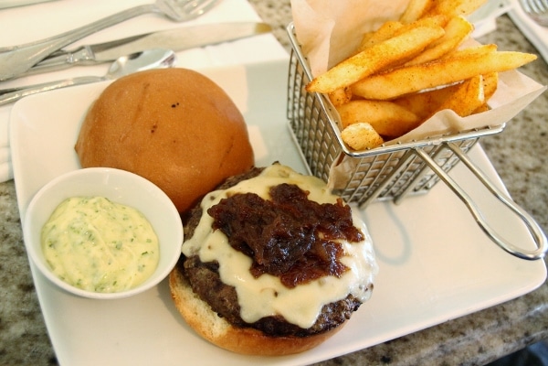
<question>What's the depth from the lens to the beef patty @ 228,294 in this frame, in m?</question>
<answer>0.363 m</answer>
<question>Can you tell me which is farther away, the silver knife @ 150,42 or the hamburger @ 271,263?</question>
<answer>the silver knife</answer>
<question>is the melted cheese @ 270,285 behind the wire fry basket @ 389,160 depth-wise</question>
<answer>no</answer>
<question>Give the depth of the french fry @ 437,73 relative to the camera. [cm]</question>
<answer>39.6 cm</answer>
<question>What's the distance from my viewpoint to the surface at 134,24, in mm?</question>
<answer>522 mm</answer>
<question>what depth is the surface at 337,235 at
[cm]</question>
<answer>38.6 cm</answer>
